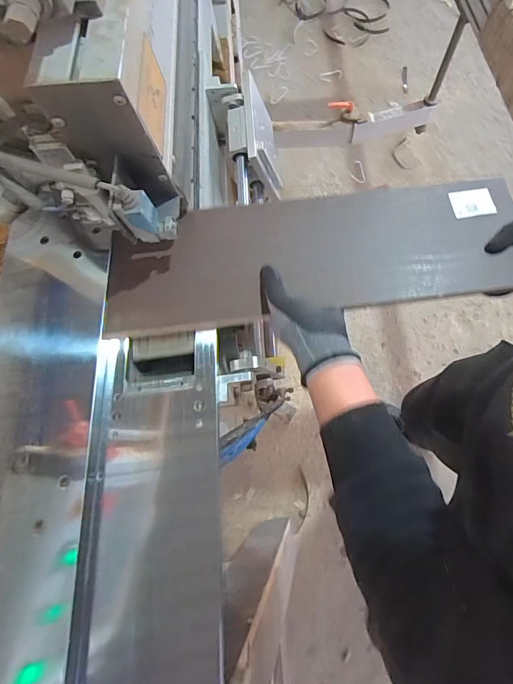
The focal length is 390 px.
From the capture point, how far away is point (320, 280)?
49.7 cm

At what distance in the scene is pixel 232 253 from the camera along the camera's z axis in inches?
20.48

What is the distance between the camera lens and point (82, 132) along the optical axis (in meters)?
0.378

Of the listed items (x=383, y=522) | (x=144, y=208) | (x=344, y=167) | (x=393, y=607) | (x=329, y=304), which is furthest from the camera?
(x=344, y=167)

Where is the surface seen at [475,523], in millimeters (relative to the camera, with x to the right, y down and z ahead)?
(208, 161, 384)

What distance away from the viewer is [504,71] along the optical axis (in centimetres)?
66.8

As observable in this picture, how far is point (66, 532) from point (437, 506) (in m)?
0.678

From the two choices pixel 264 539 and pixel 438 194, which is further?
pixel 264 539

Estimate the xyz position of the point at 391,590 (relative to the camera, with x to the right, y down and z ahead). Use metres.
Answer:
(0.100, 0.167, 0.310)

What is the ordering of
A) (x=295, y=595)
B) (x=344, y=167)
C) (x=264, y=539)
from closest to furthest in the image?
(x=264, y=539) < (x=295, y=595) < (x=344, y=167)

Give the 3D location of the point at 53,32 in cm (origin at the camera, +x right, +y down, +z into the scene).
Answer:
(-17.6, -27.3, 31.9)

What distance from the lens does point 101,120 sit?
1.189 feet

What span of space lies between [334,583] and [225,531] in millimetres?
348

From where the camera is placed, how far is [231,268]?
1.701 ft

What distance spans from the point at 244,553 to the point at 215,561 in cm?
6.6

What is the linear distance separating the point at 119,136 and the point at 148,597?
92.5cm

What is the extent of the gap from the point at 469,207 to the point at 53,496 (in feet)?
2.619

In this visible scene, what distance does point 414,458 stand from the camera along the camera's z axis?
36.6 centimetres

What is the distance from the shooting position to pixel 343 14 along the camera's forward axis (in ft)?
6.098

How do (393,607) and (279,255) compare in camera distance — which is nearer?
(393,607)

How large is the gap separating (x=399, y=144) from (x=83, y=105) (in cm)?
163.6

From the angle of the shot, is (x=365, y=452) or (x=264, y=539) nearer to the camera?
(x=365, y=452)

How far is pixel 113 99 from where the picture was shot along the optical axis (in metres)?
0.337
